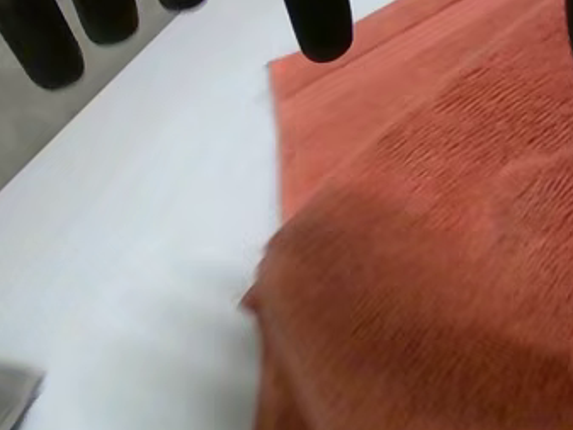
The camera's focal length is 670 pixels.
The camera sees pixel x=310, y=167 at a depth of 313 mm.
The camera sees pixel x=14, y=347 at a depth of 333 mm.
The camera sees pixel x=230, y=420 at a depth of 231 mm.
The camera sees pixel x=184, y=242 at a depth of 327 mm.
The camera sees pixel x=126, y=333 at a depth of 293 mm.
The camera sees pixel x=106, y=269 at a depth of 345 mm.
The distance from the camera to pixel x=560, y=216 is 211 mm.
